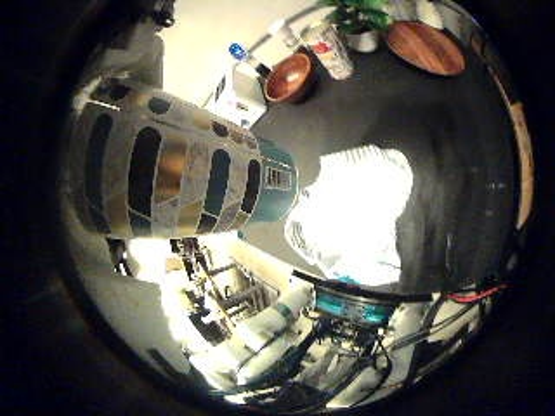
Operator: What is the distance between the camera and the spot at (217, 73)? Roughly is fine.
Robot: 56cm.
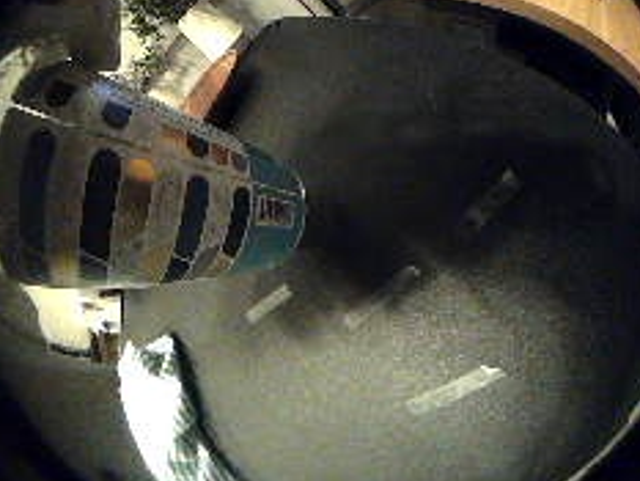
Operator: What is the distance between the camera and the spot at (440, 92)? Roughly is fine.
Robot: 10cm.
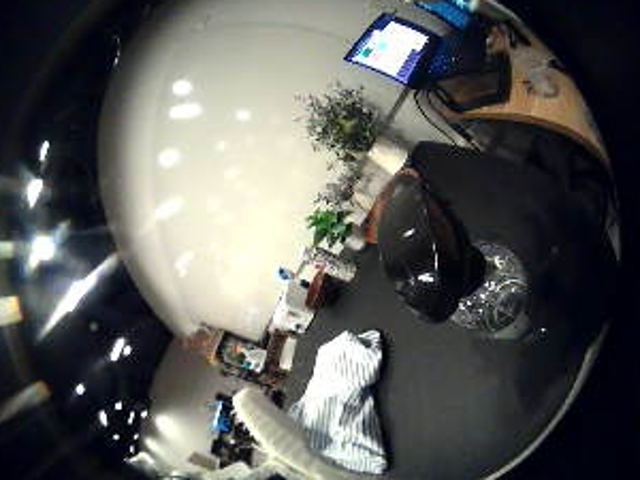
Operator: What is the distance between the camera and the spot at (344, 131)? Roughly is fine.
Robot: 44cm.
